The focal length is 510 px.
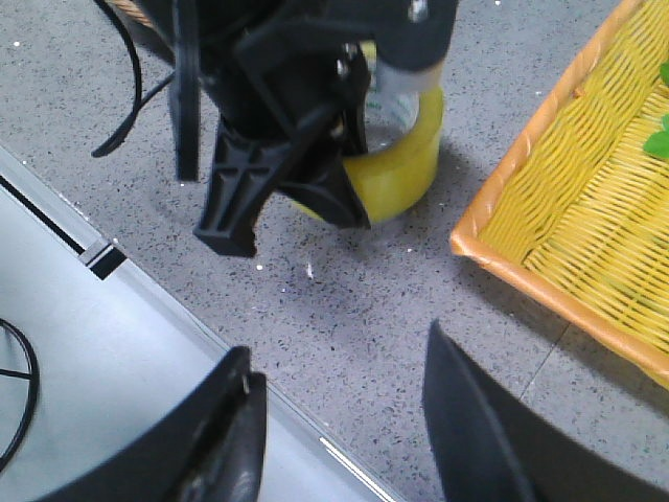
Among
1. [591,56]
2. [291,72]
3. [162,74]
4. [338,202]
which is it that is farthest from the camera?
[162,74]

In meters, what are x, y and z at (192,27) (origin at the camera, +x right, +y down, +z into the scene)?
(-0.045, -0.069, 0.170)

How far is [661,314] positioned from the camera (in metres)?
0.304

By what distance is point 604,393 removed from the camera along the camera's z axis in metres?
0.292

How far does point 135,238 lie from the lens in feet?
1.202

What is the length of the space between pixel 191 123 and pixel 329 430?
0.196 m

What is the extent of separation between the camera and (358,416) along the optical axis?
0.297 metres

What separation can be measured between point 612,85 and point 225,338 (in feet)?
1.010

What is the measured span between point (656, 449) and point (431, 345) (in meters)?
0.240

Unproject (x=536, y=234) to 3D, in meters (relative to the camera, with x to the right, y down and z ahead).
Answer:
(0.128, -0.003, 0.322)

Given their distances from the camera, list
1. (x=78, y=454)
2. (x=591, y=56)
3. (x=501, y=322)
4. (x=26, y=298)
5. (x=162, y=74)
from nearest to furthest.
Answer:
1. (x=501, y=322)
2. (x=591, y=56)
3. (x=162, y=74)
4. (x=78, y=454)
5. (x=26, y=298)

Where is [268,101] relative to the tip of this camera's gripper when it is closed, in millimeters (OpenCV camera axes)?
(-28, -86, 86)

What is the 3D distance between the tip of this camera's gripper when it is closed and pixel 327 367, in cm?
20.1

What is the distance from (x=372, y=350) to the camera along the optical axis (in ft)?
1.033

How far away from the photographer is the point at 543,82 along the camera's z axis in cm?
40.8

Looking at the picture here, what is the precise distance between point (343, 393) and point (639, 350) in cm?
15.4

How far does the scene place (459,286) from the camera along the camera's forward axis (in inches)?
13.00

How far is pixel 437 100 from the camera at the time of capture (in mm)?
302

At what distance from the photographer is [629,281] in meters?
0.315

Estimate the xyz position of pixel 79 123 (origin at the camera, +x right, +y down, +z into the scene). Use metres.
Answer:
(-0.205, -0.094, 0.425)

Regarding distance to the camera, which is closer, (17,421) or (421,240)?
(421,240)

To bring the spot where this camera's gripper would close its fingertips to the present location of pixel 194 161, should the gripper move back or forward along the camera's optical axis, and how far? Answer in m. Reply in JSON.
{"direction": "forward", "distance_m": 0.068}

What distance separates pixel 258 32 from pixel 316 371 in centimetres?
19.9

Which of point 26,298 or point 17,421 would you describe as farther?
point 26,298

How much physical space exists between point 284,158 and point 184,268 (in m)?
0.165

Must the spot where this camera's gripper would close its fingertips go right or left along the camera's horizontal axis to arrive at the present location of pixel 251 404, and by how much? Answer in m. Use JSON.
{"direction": "left", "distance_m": 0.019}

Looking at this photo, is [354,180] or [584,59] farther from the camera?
[584,59]
